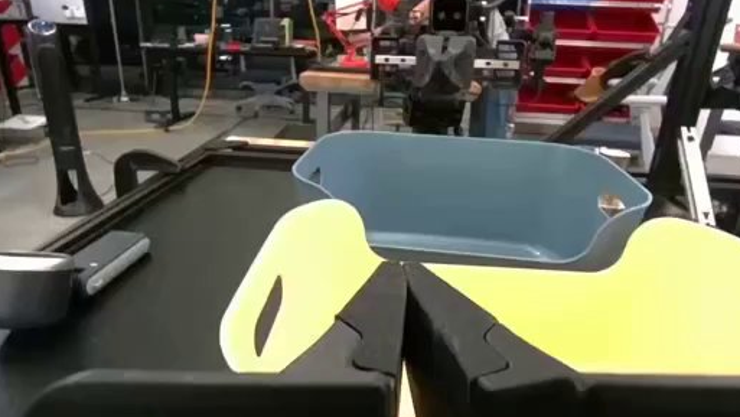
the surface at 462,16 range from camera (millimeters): 544
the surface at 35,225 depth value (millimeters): 2153
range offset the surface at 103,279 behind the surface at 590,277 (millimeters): 88
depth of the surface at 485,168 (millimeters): 501
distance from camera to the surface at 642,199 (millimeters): 353
